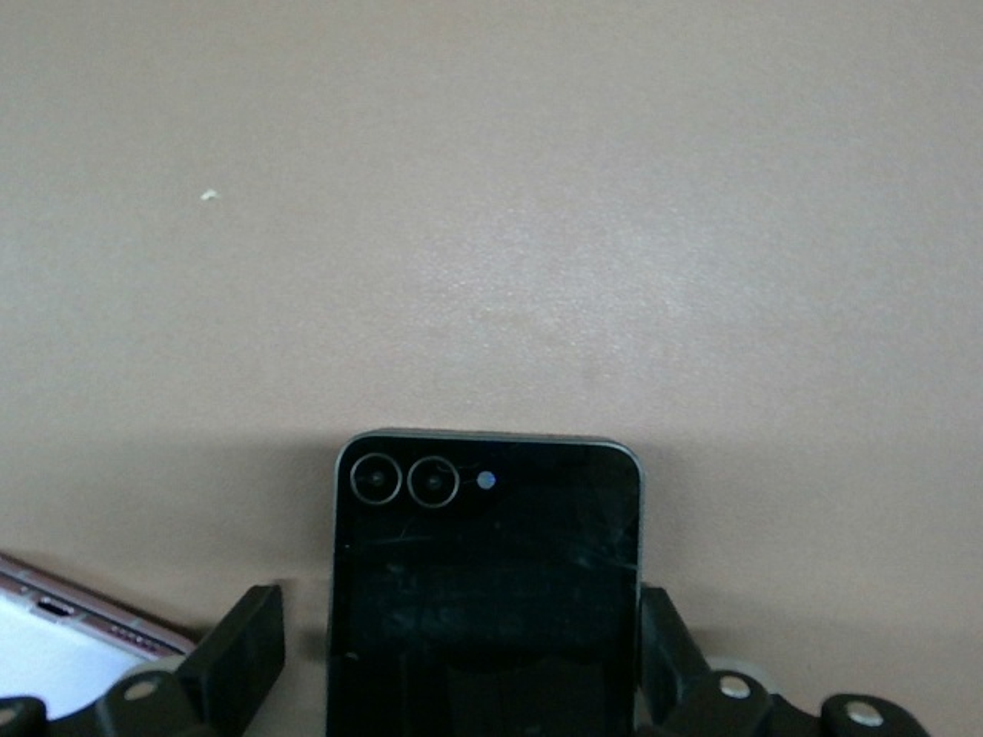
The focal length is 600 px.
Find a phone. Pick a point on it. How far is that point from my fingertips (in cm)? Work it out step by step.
Where the fingertips would meet: at (458, 600), depth ≈ 16.4 cm
Phone: at (486, 576), depth ≈ 13.7 cm
Ahead = object depth − fingertip depth = 13.7 − 16.4 = -2.7 cm
Right of the fingertips ≈ 0.8 cm
Down from the fingertips ≈ -1.6 cm
Distance = √(ahead² + right² + down²) = √((-2.7)² + 0.8² + (-1.6)²) = 3.2 cm
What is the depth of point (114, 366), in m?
0.151
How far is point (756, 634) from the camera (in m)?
0.146
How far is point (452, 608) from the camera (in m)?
0.137
